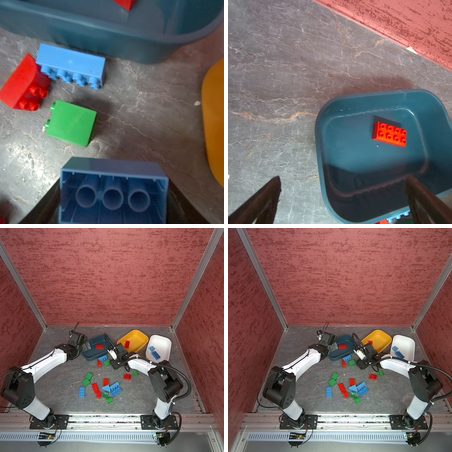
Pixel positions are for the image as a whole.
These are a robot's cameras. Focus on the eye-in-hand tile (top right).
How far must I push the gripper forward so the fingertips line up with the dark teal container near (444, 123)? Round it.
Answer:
approximately 0.14 m
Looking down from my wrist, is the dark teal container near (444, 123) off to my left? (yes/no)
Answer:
no
